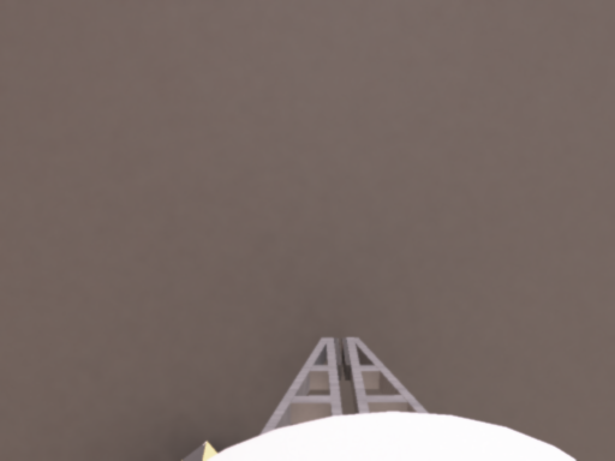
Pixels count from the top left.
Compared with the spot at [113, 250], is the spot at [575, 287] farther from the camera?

Yep

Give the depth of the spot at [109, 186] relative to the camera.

127 mm

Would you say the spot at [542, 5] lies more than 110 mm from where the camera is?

Yep

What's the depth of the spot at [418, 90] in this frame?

137 mm

